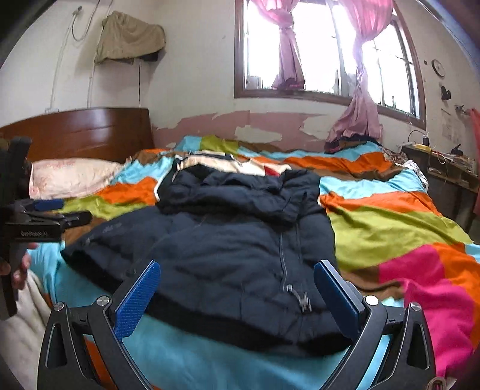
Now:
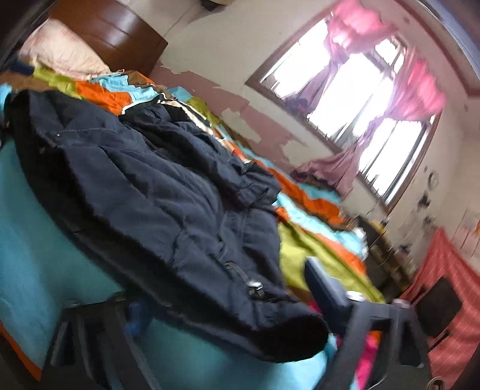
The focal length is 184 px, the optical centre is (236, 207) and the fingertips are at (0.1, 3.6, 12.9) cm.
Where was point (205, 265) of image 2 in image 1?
[263, 309]
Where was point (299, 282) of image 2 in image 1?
[364, 262]
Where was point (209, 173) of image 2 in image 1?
[251, 213]
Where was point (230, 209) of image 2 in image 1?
[283, 231]
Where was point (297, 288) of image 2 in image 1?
[363, 269]
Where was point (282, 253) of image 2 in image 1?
[339, 246]
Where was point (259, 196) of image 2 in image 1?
[301, 205]
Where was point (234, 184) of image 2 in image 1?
[276, 211]
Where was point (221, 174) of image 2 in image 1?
[261, 209]
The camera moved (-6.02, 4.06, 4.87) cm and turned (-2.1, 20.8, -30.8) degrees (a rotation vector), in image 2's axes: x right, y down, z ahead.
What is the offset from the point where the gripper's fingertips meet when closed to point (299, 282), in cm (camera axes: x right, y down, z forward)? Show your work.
Same point in image 1: (364, 262)
Lens distortion: too large to triangulate
Estimated depth ≈ 26.1 cm
Right of the camera ≈ 10.0 cm
Down from the camera ≈ 11.9 cm
From the fingertips = (right, down, depth) - fingertips = (10.0, 11.9, 26.1) - (0.1, 3.6, 12.9) = (9.9, 8.3, 13.2) cm
Between the fingers? no
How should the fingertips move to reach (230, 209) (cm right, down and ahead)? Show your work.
Same point in image 1: (283, 231)
Lens distortion: small
Corrected for the turn = (283, 231) rotated by (2.1, -20.8, 30.8) degrees = (201, 227)
Parallax in x = 201 - 230 = -29 px
Pixels from centre = 201 - 236 = -35 px
Depth = (focal length * move right - pixels from centre * move ahead) / parallax = (184 * (-6.02) - (-35) * 4.87) / (-29) = (-1107.68 - (-170.45)) / (-29) = -937.23 / (-29) = 32.3 cm
Right of the camera ≈ -1.2 cm
Down from the camera ≈ 0.4 cm
From the fingertips = (right, down, depth) - fingertips = (-1.2, 0.4, 32.3) - (0.1, 3.6, 12.9) = (-1.3, -3.2, 19.4) cm
Between the fingers? no
